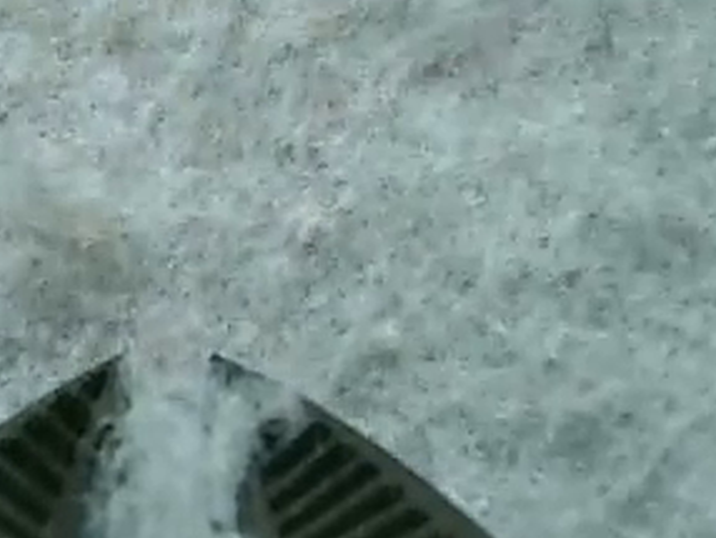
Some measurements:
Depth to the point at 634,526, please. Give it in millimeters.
150
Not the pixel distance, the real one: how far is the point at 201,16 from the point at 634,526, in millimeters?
93
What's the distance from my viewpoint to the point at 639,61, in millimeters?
165
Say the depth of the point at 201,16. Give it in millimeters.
169
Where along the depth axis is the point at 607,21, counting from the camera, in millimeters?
166
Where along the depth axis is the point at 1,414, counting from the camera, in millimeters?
156
